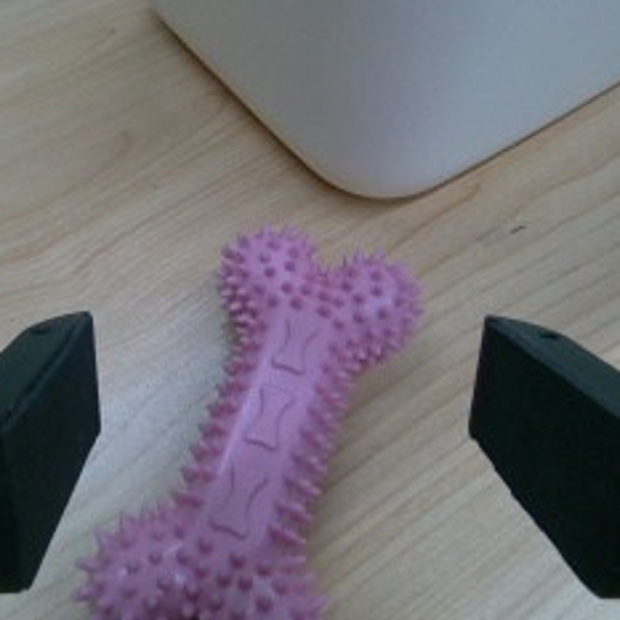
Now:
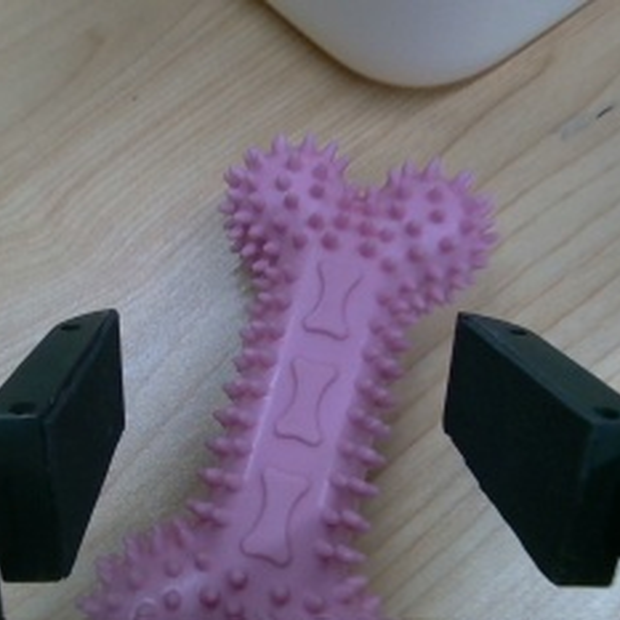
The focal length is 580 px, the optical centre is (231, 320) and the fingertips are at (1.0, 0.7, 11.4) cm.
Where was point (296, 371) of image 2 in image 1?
[264, 394]
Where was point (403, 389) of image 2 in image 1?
[347, 427]
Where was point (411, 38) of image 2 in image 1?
[374, 157]
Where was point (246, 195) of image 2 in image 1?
[237, 264]
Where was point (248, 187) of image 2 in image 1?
[239, 259]
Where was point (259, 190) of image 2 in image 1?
[247, 261]
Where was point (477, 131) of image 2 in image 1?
[420, 235]
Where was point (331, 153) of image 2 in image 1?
[303, 239]
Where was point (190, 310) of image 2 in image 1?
[185, 352]
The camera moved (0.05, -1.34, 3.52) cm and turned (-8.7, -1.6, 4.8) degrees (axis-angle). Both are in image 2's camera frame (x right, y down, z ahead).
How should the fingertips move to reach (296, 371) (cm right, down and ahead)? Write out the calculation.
In image 1: (264, 394)
Lens distortion: small
Corrected for the turn = (264, 394) rotated by (8.7, 1.6, -4.8) degrees = (282, 302)
Disparity in y = 302 - 371 = -69 px
Pixels from centre = 302 - 320 = -18 px
Depth = (focal length * move down - pixels from centre * move ahead) / disparity = (580 * (-1.34) - (-18) * 3.52) / (-69) = (-777.2 - (-63.36)) / (-69) = -713.84 / (-69) = 10.3 cm
Right of the camera = (x - centre x) * depth / focal length = (296 - 231) * 10.3 / 580 = 1.2 cm
Down from the camera = (y - centre y) * depth / focal length = (371 - 320) * 10.3 / 580 = 0.9 cm
Offset = (right, down, depth) - fingertips = (1.2, 0.9, 10.3) - (1.0, 0.7, 11.4) = (0.2, 0.2, -1.1) cm
Between the fingers? yes
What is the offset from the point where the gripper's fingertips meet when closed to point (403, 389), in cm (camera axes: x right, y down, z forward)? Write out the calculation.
In image 1: (347, 427)
Lens distortion: small
Corrected for the turn = (347, 427) rotated by (8.7, 1.6, -4.8) degrees = (367, 328)
Disparity in y = 328 - 389 = -61 px
Pixels from centre = 328 - 320 = 8 px
Depth = (focal length * move down - pixels from centre * move ahead) / disparity = (580 * (-1.34) - 8 * 3.52) / (-61) = (-777.2 - 28.16) / (-61) = -805.36 / (-61) = 13.2 cm
Right of the camera = (x - centre x) * depth / focal length = (403 - 231) * 13.2 / 580 = 3.9 cm
Down from the camera = (y - centre y) * depth / focal length = (389 - 320) * 13.2 / 580 = 1.6 cm
Offset = (right, down, depth) - fingertips = (3.9, 1.6, 13.2) - (1.0, 0.7, 11.4) = (2.9, 0.9, 1.8) cm
Between the fingers? no
